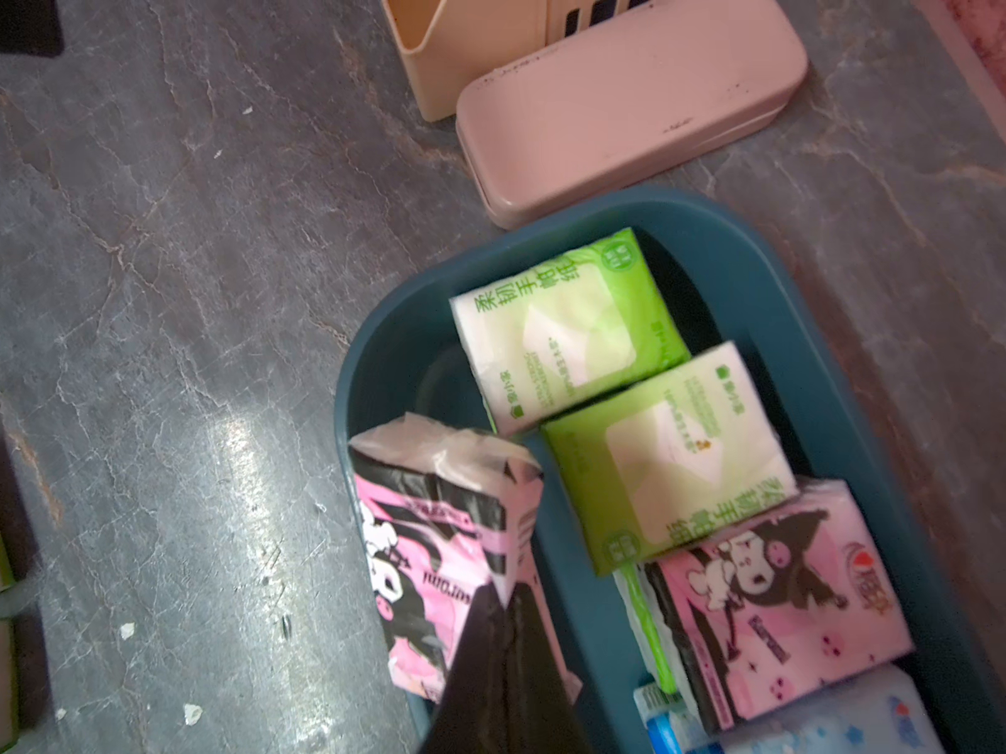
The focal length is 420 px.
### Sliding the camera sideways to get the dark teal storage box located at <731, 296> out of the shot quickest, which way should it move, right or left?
left

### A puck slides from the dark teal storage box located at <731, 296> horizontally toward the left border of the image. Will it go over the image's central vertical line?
yes

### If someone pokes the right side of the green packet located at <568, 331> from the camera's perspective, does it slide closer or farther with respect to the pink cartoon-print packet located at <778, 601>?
farther

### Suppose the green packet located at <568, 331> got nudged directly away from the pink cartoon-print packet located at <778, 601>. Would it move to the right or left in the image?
left

